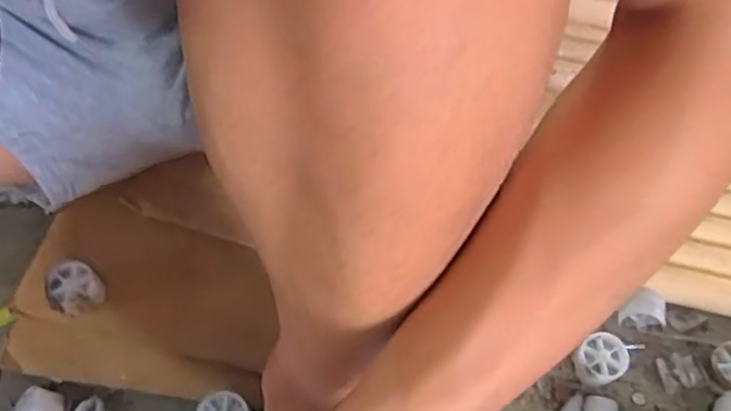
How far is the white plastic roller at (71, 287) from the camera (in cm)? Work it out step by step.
Edges: (44, 287), (105, 287)
Real size ≈ 4.4 cm
Apparent size = 105 − 44 = 61 px
Focal length ≈ 680 px
Distance = focal length × real size ÷ apparent size = 680 × 4.4 ÷ 61 = 49.0 cm
